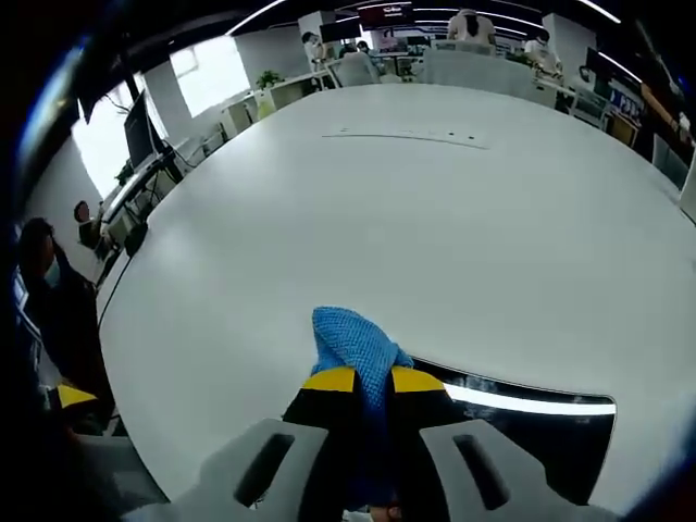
Q: I want to know how far the surface at (323, 163) is from the camera. In centimeters, please. Reply in plain English.
A: It's roughly 32.3cm from the lens.
Q: depth from camera for the surface at (542, 256)
In centimeters, please. Reply in plain English.
A: The surface at (542, 256) sits about 16.1cm away.
Q: Quick check: how far is the surface at (323, 163) from the surface at (522, 345) (centimeters)? Reply in plain English.
A: Somewhere around 33.7cm.
